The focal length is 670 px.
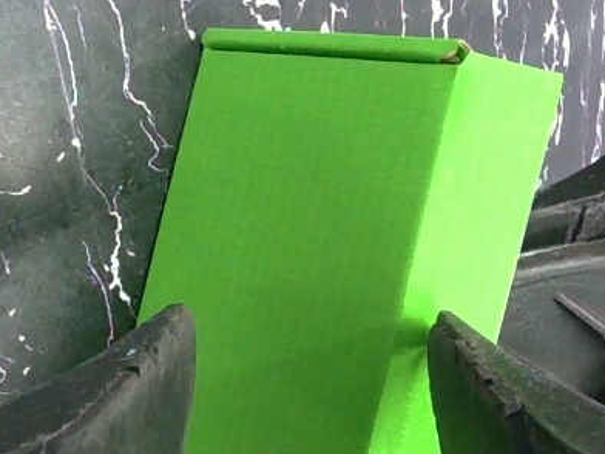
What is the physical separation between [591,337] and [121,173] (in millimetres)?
137

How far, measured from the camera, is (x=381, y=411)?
15.1 cm

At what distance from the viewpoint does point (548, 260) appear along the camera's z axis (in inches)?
6.63

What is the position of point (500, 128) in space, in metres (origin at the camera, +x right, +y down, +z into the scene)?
(0.046, -0.023, 0.154)

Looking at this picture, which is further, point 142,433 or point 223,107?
point 223,107

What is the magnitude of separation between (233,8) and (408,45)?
0.223 ft

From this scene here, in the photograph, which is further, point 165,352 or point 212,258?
point 212,258

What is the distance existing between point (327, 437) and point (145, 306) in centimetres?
6.9

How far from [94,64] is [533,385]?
0.130 m

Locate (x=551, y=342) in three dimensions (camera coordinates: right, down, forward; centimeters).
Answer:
(6.8, 3.1, 18.0)

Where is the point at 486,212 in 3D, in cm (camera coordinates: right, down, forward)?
(4.3, -0.3, 15.5)

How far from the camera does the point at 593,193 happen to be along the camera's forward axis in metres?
0.197

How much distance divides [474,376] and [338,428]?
0.059 m

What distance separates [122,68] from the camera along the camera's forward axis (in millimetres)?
176

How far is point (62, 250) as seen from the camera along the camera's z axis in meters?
0.172

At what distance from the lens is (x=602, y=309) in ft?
0.591

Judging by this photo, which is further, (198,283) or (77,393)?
(198,283)

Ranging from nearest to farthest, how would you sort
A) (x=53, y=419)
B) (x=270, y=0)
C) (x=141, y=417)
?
(x=53, y=419)
(x=141, y=417)
(x=270, y=0)

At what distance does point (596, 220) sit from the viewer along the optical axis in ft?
0.632

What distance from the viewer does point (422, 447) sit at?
15.3 cm

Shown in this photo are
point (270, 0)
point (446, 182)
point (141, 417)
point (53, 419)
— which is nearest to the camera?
point (53, 419)

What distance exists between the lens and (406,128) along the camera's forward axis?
155 mm
